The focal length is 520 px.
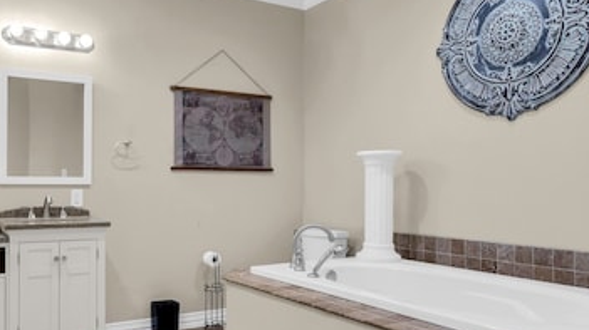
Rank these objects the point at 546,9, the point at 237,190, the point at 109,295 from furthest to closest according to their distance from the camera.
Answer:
the point at 237,190, the point at 109,295, the point at 546,9

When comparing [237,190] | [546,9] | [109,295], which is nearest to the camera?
[546,9]

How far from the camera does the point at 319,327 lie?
241 centimetres

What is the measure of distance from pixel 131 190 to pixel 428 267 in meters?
2.05

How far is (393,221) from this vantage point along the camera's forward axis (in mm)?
3715

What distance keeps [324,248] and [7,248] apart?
222cm

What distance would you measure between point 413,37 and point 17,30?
8.62ft

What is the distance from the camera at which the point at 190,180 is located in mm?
3979

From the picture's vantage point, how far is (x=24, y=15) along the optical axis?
3256 mm

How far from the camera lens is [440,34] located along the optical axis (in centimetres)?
354

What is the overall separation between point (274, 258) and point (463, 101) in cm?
199

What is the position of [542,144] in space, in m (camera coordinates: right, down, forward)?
(1.29, -0.11, 3.03)

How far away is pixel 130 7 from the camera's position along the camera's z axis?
371 centimetres

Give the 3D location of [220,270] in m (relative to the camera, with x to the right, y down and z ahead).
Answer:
(-0.60, 0.84, 4.11)

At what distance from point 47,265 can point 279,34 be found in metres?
2.72

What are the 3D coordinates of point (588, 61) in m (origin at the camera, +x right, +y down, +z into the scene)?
(1.42, -0.51, 2.85)

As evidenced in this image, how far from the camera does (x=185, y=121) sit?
13.0 ft

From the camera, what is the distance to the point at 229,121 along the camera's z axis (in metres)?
4.20

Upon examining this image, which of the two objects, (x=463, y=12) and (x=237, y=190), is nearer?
(x=463, y=12)

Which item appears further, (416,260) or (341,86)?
(341,86)

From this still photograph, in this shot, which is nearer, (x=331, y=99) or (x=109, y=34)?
(x=109, y=34)

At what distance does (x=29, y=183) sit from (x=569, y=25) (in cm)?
323

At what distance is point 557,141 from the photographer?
9.73ft
